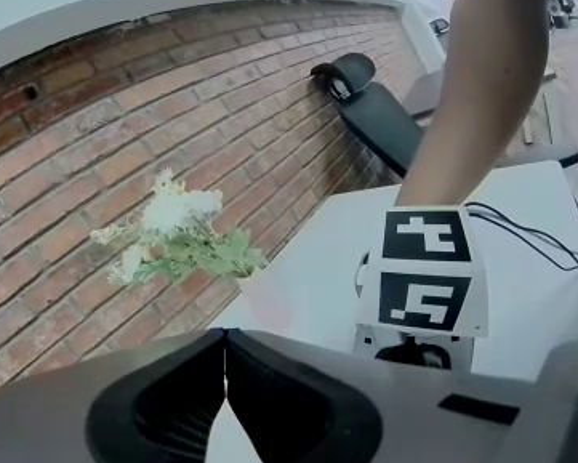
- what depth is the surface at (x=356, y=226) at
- 59.4 centimeters
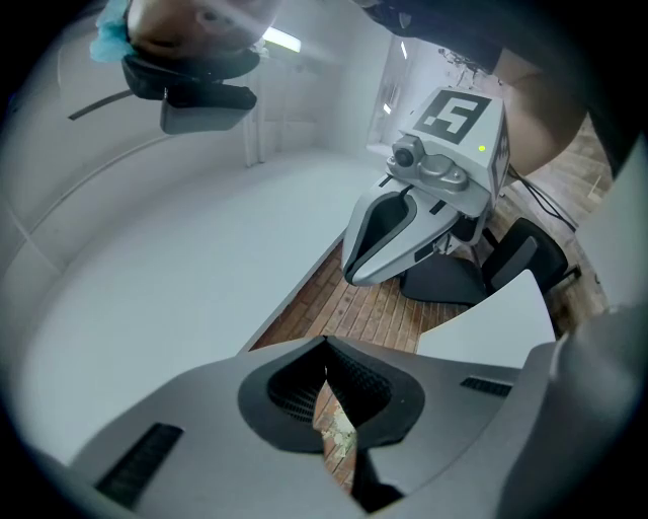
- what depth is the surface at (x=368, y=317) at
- 74.8 centimeters
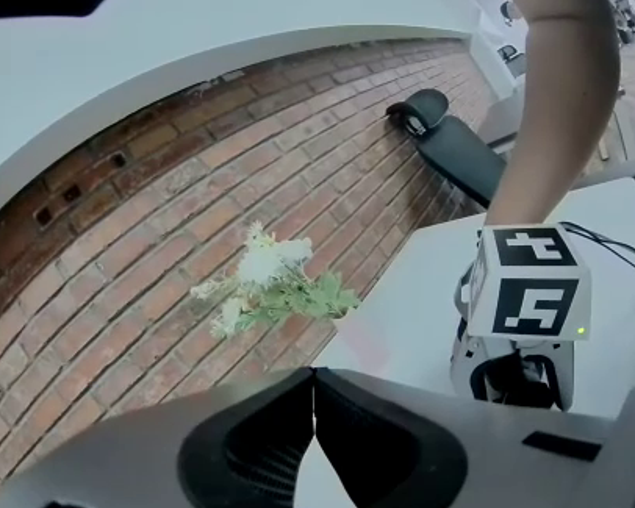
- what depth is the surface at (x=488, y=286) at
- 13.8 centimeters
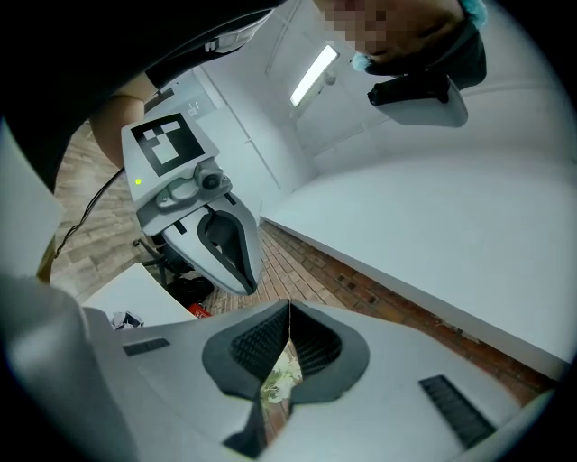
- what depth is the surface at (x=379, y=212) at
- 65.9 centimeters
